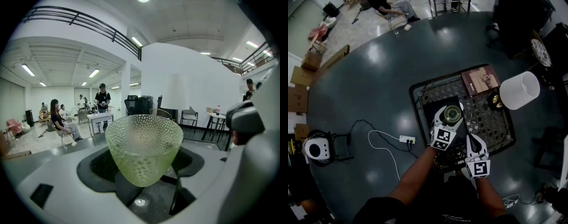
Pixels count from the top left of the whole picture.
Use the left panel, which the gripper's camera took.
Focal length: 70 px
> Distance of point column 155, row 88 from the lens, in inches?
104.2
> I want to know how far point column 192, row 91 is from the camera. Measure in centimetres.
196.5
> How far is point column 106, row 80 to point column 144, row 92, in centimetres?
364.9
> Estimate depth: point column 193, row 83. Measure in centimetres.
190.6
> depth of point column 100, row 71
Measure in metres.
3.045
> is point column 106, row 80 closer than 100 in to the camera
no
